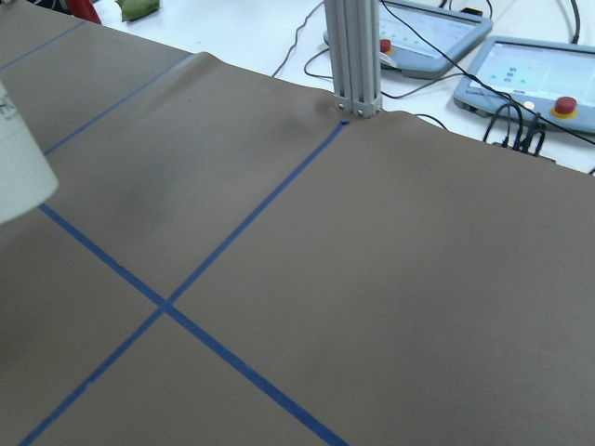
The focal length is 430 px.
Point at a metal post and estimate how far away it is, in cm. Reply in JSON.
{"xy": [351, 19], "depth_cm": 51.8}
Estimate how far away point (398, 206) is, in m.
0.505
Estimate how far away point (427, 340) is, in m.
0.396
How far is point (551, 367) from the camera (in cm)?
36.3
